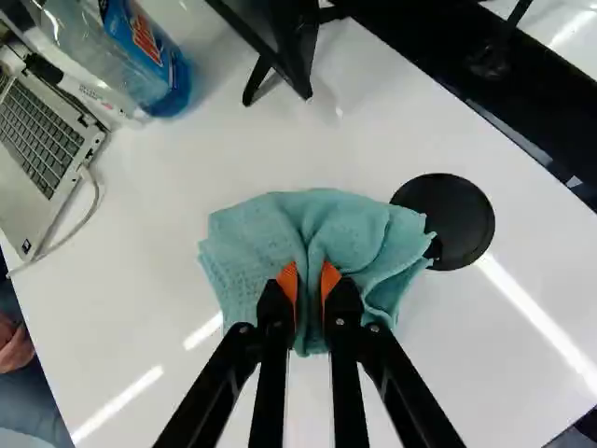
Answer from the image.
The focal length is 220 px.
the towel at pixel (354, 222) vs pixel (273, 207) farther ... pixel (273, 207)
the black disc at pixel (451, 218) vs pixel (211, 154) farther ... pixel (211, 154)
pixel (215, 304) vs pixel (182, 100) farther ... pixel (182, 100)
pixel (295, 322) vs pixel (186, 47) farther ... pixel (186, 47)
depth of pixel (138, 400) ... 24 centimeters
